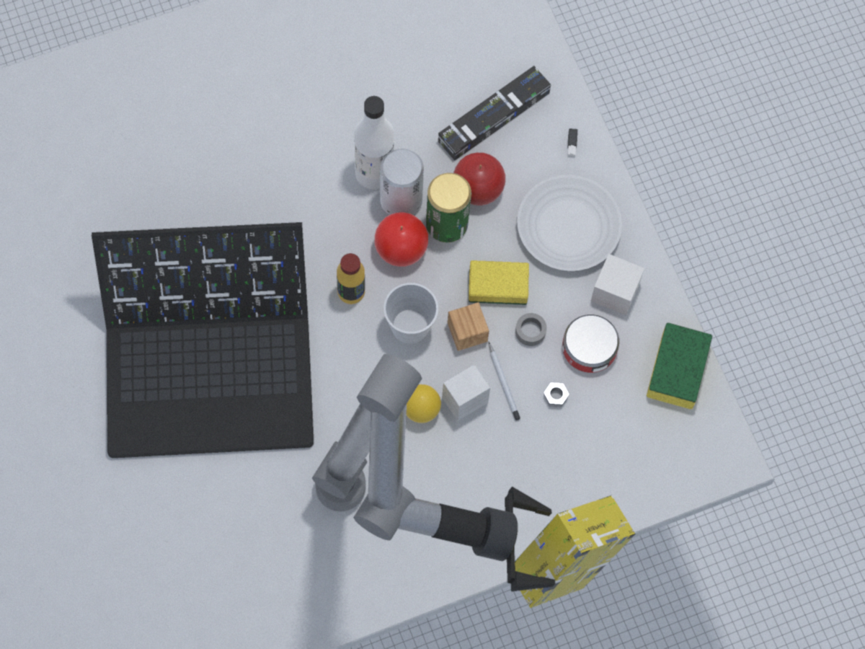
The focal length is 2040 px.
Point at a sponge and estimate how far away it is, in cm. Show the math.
Pixel: (499, 282)
Opposite edges: (469, 281), (528, 283)
Apparent size = sqrt((528 - 469)**2 + (283 - 281)**2) = 59 px
Real size ~ 9.0 cm
Depth = focal length * real size / apparent size = 2040 * 9.0 / 59 = 311.2 cm
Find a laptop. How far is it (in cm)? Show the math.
Pixel: (205, 340)
Opposite edges: (197, 227), (209, 452)
Apparent size = sqrt((209 - 197)**2 + (452 - 227)**2) = 225 px
Real size ~ 33.7 cm
Depth = focal length * real size / apparent size = 2040 * 33.7 / 225 = 305.5 cm
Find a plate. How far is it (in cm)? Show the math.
Pixel: (569, 222)
Opposite edges: (519, 208), (619, 237)
Apparent size = sqrt((619 - 519)**2 + (237 - 208)**2) = 104 px
Real size ~ 16.2 cm
Depth = focal length * real size / apparent size = 2040 * 16.2 / 104 = 317.8 cm
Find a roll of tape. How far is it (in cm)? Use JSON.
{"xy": [535, 320], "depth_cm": 312.0}
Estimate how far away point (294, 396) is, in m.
3.066
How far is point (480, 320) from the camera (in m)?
3.078
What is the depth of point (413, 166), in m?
3.087
